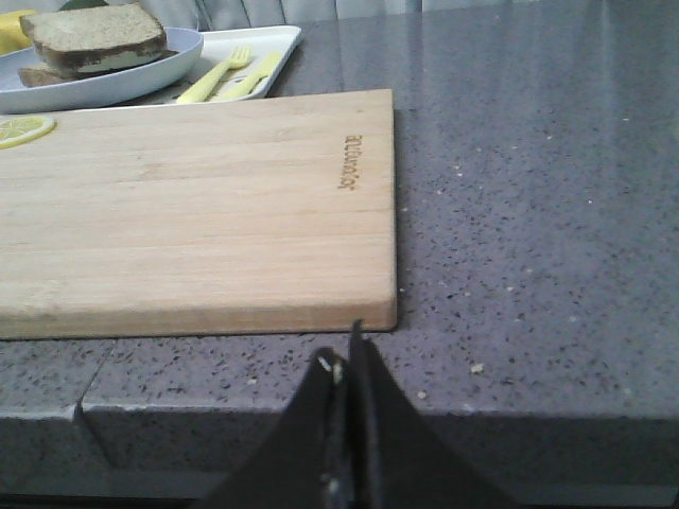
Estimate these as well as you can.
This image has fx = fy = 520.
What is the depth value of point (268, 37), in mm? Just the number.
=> 628
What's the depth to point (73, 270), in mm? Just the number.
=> 231
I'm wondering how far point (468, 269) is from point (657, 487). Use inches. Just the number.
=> 4.0
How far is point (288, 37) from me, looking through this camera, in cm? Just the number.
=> 61.5
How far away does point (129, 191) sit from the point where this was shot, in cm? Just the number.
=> 29.1
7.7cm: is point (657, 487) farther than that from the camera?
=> yes
